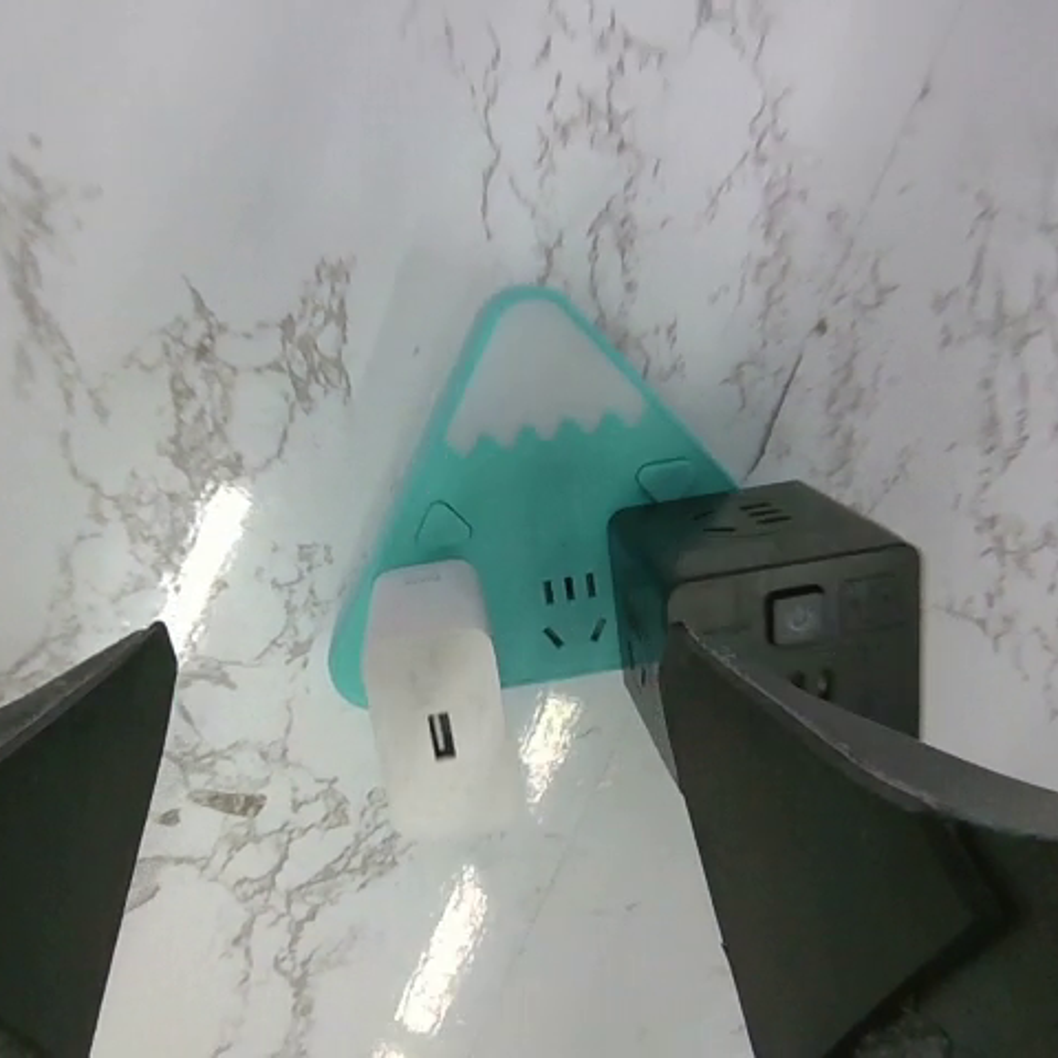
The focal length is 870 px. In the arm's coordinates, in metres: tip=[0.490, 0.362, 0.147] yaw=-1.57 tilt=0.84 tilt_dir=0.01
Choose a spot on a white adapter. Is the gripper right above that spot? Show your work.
White adapter: pixel (426, 655)
Going straight down, the gripper lands at: (419, 611)
Gap right in the picture ≈ 0.001 m
Gap up in the picture ≈ -0.010 m
Picture right, in the arm's axes = (cos(yaw), sin(yaw)) = (cos(-1.57), sin(-1.57)) = (0.001, -1.000)
Picture up, in the arm's axes = (-sin(yaw), cos(yaw)) = (1.000, 0.001)
Move = gap right × picture right + gap up × picture up = 0.001 × (0.001, -1.000) + (-0.010) × (1.000, 0.001) = (-0.010, -0.001) m
New position = tip + move = (0.490, 0.362) + (-0.010, -0.001) = (0.480, 0.361) m
Distance to move = √((-0.010)² + (-0.001)²) = 0.010 m
Lined up (within 0.02 m)? 0.010 < 0.02, so yes
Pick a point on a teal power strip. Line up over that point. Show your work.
Teal power strip: pixel (521, 508)
Going straight down, the gripper lands at: (419, 611)
Gap right in the picture ≈ 0.028 m
Gap up in the picture ≈ 0.024 m
Picture right, in the arm's axes = (cos(yaw), sin(yaw)) = (cos(-1.57), sin(-1.57)) = (0.001, -1.000)
Picture up, in the arm's axes = (-sin(yaw), cos(yaw)) = (1.000, 0.001)
Move = gap right × picture right + gap up × picture up = 0.028 × (0.001, -1.000) + 0.024 × (1.000, 0.001) = (0.024, -0.028) m
New position = tip + move = (0.490, 0.362) + (0.024, -0.028) = (0.514, 0.334) m
Distance to move = √(0.024² + (-0.028)²) = 0.037 m
Lined up before moving (within 0.02 m)? 0.037 ≥ 0.02, so no
